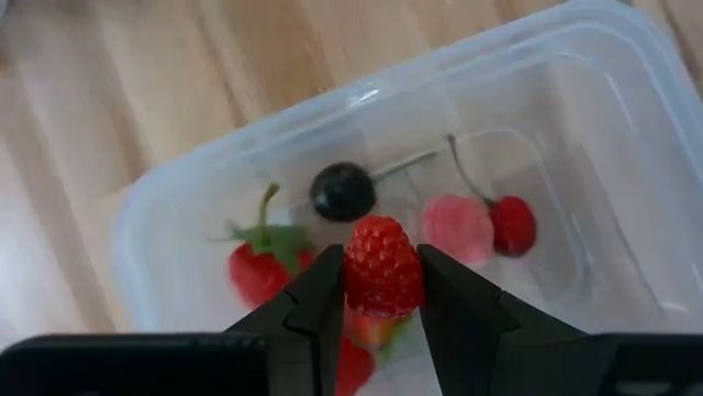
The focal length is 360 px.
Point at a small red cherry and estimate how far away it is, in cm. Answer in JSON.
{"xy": [513, 224], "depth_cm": 14.6}
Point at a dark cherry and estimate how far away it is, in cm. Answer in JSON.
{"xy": [343, 190], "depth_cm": 14.7}
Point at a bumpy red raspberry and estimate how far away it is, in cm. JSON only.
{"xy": [383, 264], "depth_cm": 9.1}
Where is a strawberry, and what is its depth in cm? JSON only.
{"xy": [255, 270], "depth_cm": 13.9}
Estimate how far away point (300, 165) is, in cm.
16.0
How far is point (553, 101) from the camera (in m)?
0.157
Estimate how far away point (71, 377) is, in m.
0.036
